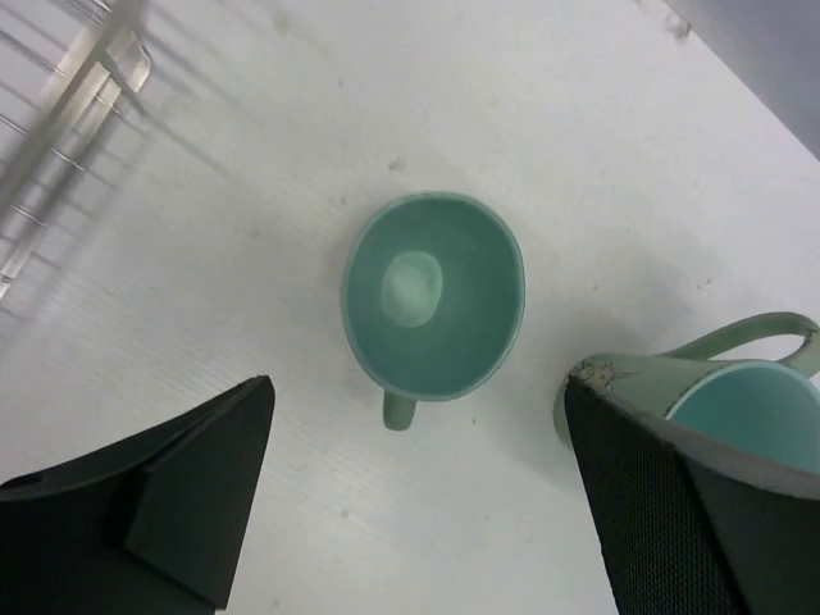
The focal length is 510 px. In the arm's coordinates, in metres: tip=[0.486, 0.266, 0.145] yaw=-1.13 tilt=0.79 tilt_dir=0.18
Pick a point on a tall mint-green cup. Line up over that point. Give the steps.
Tall mint-green cup: pixel (433, 274)
Where the gripper would land: (368, 331)
Offset right in the picture: about 0.043 m
Offset up in the picture: about 0.025 m
Picture right, in the arm's axes = (cos(yaw), sin(yaw)) = (cos(-1.13), sin(-1.13)) = (0.427, -0.904)
Picture up, in the arm's axes = (-sin(yaw), cos(yaw)) = (0.904, 0.427)
Move = offset right * picture right + offset up * picture up = 0.043 * (0.427, -0.904) + 0.025 * (0.904, 0.427) = (0.041, -0.028) m
New position = tip + move = (0.486, 0.266) + (0.041, -0.028) = (0.527, 0.238) m
Distance to move = sqrt(0.041^2 + (-0.028)^2) = 0.050 m
Lined up already (within 0.02 m)? 0.050 >= 0.02, so no
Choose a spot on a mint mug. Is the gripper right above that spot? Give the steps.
Mint mug: pixel (759, 406)
Where the gripper would land: (368, 331)
Offset right in the picture: about 0.193 m
Offset up in the picture: about -0.041 m
Picture right, in the arm's axes = (cos(yaw), sin(yaw)) = (cos(-1.13), sin(-1.13)) = (0.427, -0.904)
Picture up, in the arm's axes = (-sin(yaw), cos(yaw)) = (0.904, 0.427)
Move = offset right * picture right + offset up * picture up = 0.193 * (0.427, -0.904) + (-0.041) * (0.904, 0.427) = (0.045, -0.192) m
New position = tip + move = (0.486, 0.266) + (0.045, -0.192) = (0.531, 0.074) m
Distance to move = sqrt(0.045^2 + (-0.192)^2) = 0.197 m
Lined up (within 0.02 m)? 0.197 >= 0.02, so no
